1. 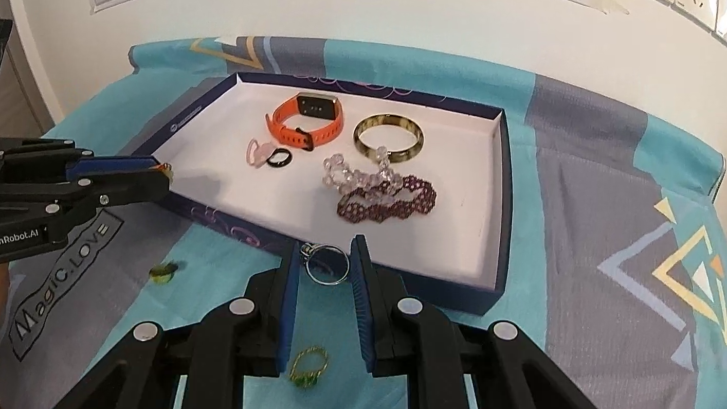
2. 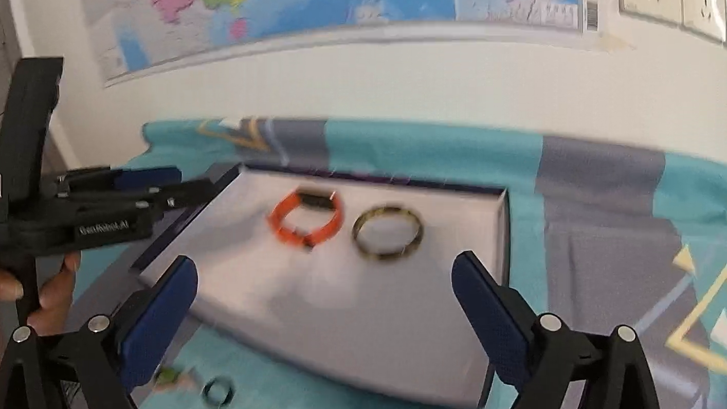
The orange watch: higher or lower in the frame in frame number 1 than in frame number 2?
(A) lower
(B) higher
B
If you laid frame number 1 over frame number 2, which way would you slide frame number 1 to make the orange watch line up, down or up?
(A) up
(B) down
B
